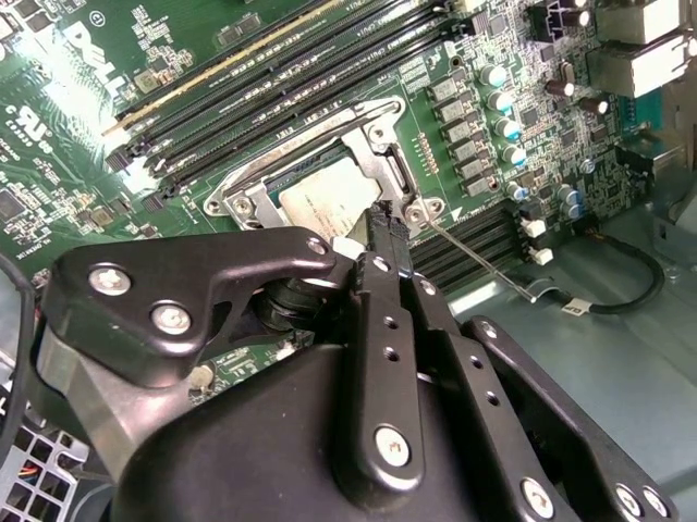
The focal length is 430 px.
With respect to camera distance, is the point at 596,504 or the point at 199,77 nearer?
the point at 596,504

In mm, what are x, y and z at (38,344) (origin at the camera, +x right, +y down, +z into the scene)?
(-53, 15, 73)

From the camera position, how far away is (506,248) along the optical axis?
9.42 inches

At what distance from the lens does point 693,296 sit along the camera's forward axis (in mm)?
193

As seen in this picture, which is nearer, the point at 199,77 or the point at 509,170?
the point at 199,77

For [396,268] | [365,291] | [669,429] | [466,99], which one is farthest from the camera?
[466,99]

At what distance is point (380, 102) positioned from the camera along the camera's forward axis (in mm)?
189

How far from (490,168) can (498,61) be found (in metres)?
0.049

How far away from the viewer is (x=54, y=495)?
23.2cm

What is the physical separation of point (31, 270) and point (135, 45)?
0.115 meters

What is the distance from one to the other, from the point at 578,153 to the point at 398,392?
0.656 feet

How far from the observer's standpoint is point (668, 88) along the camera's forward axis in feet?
0.635

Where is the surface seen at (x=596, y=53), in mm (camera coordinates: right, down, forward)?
(112, -93, 192)

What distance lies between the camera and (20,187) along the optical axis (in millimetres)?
180

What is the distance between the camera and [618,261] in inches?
8.87

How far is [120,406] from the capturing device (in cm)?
6.5

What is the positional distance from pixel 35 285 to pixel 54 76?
0.322ft

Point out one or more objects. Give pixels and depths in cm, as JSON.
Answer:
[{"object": "thin lever", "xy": [476, 257], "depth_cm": 19.8}]
